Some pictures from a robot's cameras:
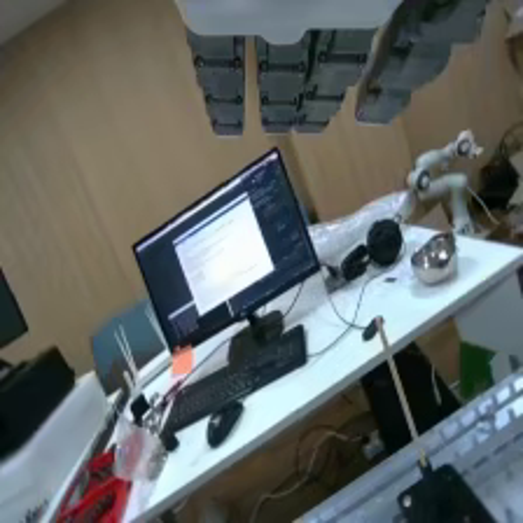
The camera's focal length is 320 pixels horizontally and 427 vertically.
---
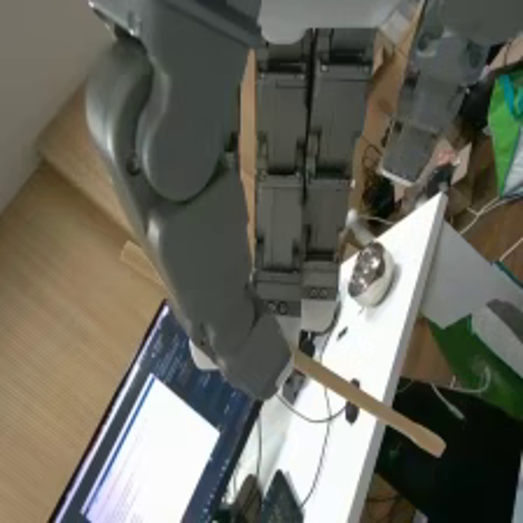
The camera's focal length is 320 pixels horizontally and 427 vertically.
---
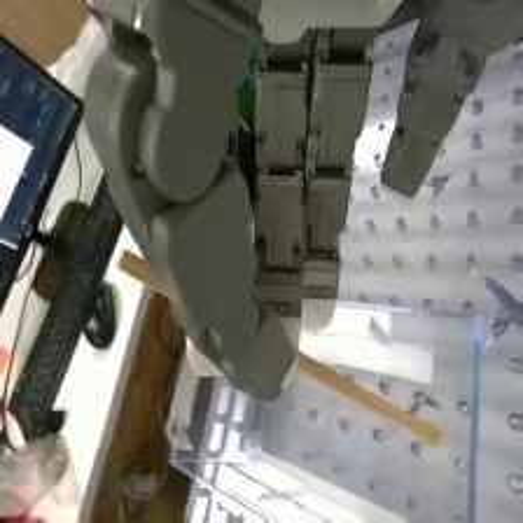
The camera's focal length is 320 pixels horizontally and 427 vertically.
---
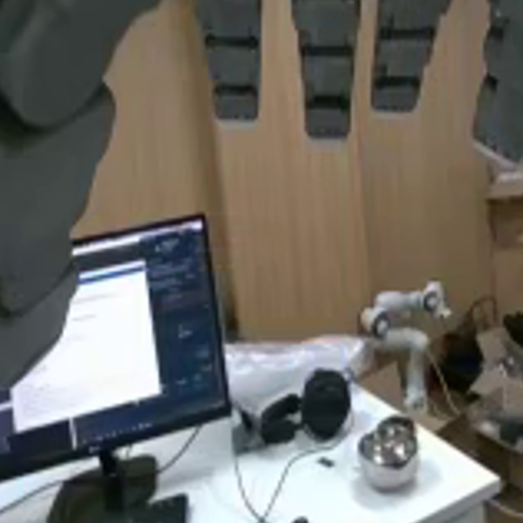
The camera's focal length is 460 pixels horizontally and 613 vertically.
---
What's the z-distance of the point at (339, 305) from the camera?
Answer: Its depth is about 2.60 m.
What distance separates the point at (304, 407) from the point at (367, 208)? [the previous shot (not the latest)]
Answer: 0.14 m or so.
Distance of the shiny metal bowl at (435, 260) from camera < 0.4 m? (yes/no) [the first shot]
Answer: no
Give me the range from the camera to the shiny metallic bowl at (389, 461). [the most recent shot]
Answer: I'd say 0.77 m.
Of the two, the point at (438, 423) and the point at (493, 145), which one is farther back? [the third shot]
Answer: It's the point at (493, 145).
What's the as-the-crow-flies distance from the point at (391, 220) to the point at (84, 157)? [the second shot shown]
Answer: Close to 2.46 m.
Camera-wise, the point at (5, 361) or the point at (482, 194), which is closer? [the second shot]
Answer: The point at (482, 194).
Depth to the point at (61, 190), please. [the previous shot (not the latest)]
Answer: Somewhere near 0.95 m.
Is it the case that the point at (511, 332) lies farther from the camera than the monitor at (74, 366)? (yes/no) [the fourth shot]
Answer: yes
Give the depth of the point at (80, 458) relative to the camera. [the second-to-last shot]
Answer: Roughly 0.52 m from the viewpoint.
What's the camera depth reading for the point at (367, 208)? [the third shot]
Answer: Depth: 0.28 m.
